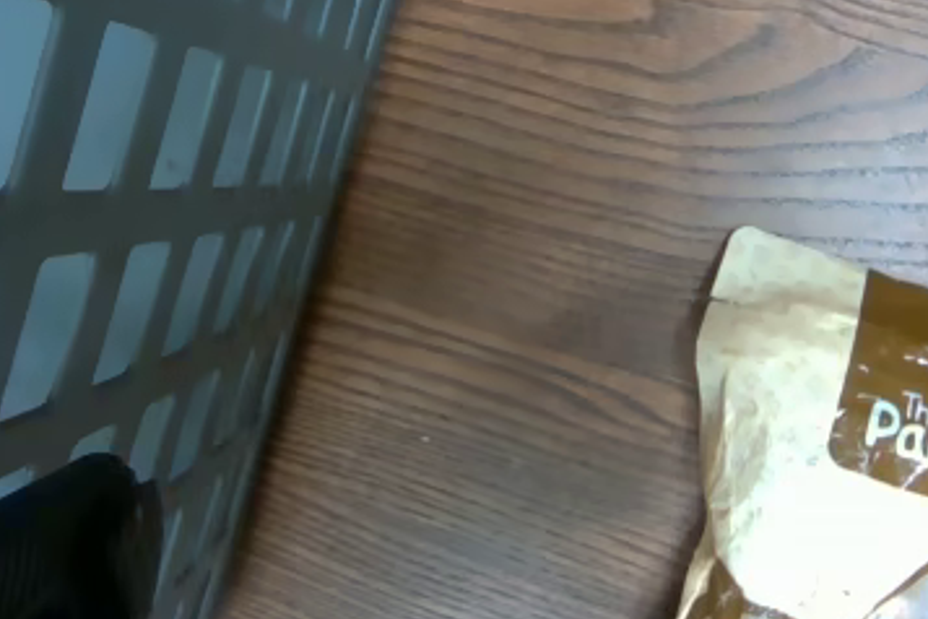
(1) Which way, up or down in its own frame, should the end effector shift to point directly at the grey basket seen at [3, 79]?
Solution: up
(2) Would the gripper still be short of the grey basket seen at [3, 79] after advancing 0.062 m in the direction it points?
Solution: No
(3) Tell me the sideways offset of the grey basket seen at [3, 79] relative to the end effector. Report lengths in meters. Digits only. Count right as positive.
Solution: -0.07
